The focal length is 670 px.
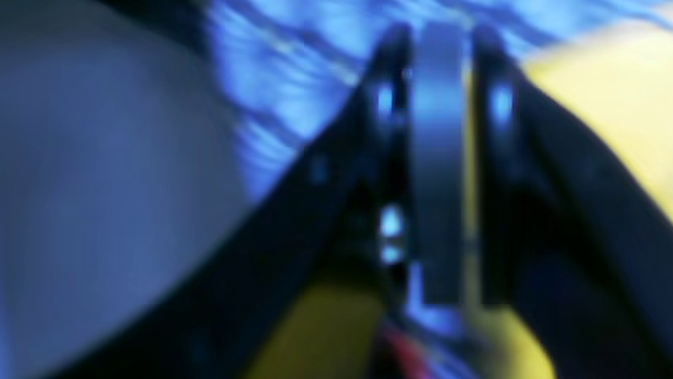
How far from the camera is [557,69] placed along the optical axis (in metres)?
0.171

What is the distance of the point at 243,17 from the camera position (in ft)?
0.726

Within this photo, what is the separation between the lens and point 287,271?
70 millimetres

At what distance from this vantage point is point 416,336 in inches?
7.22

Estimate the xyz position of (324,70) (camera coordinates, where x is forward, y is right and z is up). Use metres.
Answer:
(0.205, -0.003, 0.036)

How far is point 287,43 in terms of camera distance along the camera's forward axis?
0.212m

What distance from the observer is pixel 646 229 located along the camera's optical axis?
6.8 cm

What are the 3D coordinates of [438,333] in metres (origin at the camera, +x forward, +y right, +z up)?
(0.181, 0.028, -0.038)

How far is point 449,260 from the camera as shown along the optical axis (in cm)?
10.0

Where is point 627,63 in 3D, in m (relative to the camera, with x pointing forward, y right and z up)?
(0.163, 0.075, 0.033)

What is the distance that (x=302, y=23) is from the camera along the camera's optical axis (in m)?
0.211

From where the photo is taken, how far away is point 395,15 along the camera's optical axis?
0.641 ft
